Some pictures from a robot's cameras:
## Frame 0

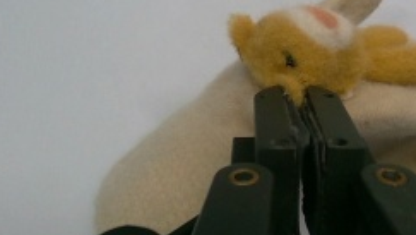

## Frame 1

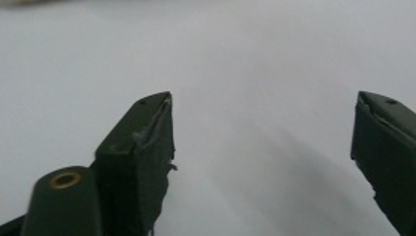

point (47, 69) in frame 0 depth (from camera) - 230 millimetres.
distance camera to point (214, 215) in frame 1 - 123 millimetres.
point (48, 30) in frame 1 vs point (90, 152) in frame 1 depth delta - 33 millimetres.
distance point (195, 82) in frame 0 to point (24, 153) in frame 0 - 95 millimetres.
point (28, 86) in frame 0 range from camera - 226 millimetres.
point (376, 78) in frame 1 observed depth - 143 millimetres.
